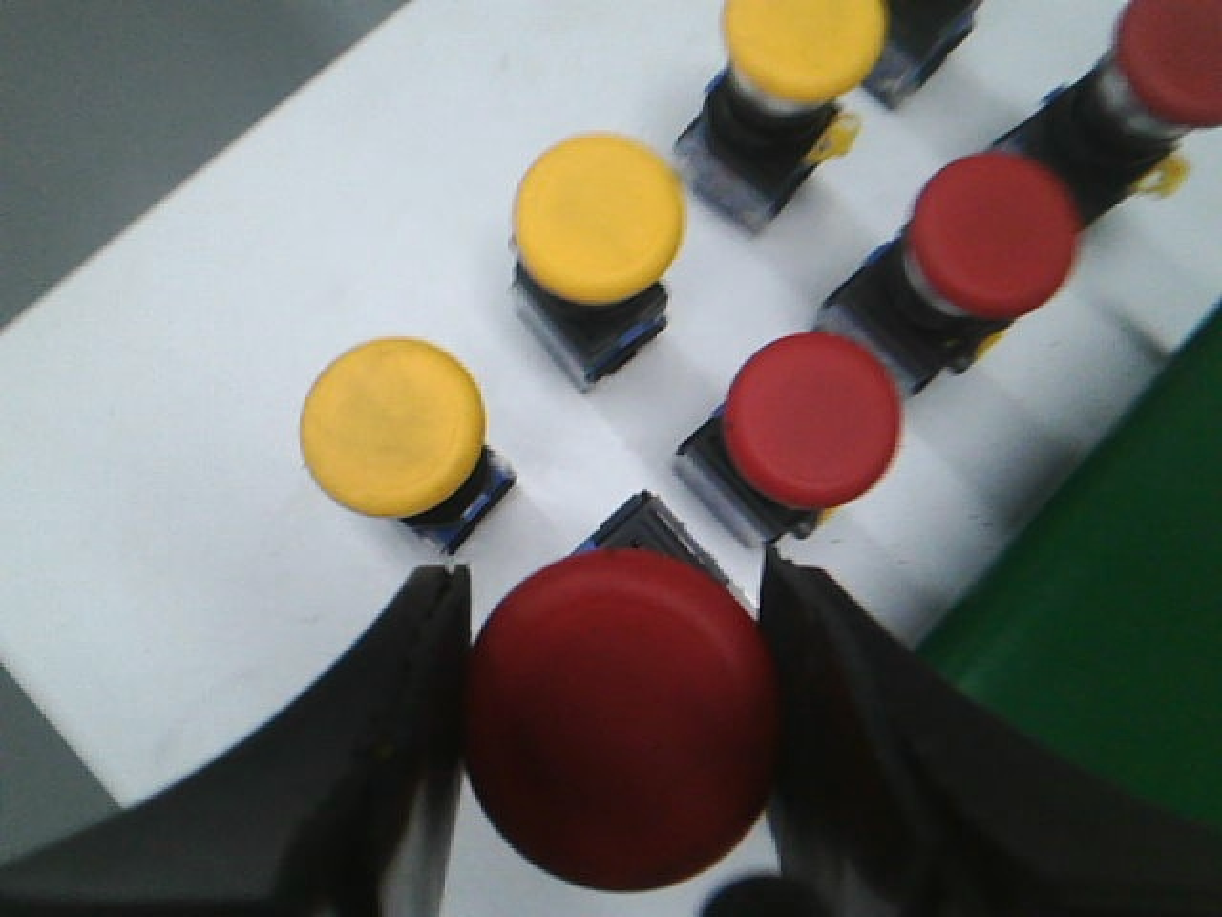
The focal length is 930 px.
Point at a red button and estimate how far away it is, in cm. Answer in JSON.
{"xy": [621, 679], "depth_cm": 10.9}
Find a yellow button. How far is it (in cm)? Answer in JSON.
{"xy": [392, 415], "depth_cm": 19.5}
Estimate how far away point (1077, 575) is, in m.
0.202
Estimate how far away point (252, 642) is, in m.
0.255
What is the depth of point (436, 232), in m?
0.285
